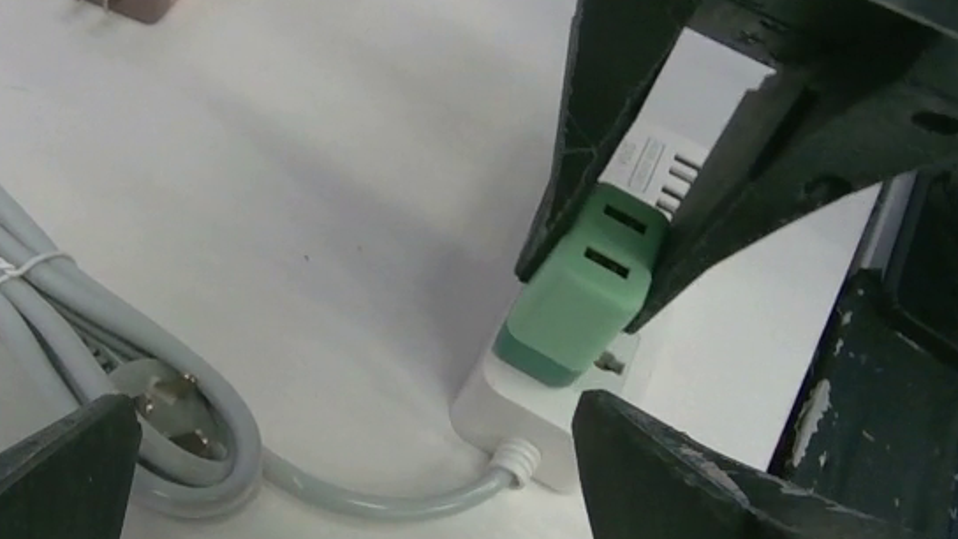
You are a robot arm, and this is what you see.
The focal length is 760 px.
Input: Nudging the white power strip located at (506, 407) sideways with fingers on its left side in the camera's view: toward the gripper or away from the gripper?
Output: away from the gripper
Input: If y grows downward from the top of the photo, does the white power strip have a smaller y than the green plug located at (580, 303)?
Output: no
